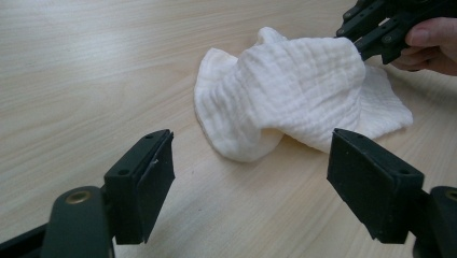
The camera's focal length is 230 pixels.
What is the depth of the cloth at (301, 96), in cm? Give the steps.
Real size ≈ 7.4 cm
Edge pixels: (295, 39), (307, 144)
Size in the image = sqrt((307 - 295)^2 + (144 - 39)^2) = 106 px
Distance = focal length * real size / size in the image = 230 * 7.4 / 106 = 16.1 cm
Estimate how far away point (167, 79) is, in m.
0.20
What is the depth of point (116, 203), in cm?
6.6
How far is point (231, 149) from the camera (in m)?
0.16
